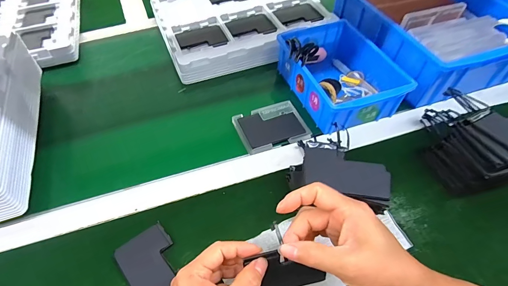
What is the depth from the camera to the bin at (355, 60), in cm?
48.1
